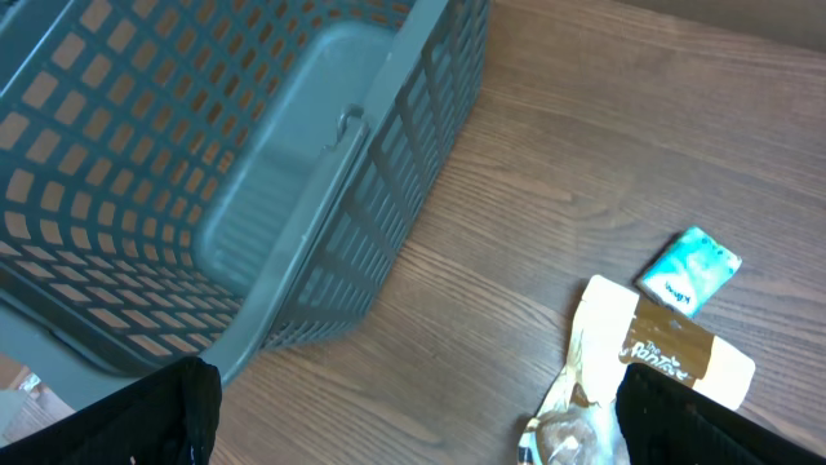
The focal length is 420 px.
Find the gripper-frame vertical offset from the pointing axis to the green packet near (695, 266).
down by 4.8 inches
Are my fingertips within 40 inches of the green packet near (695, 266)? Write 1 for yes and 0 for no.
1
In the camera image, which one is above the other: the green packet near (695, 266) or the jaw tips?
the green packet near (695, 266)
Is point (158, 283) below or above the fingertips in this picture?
above
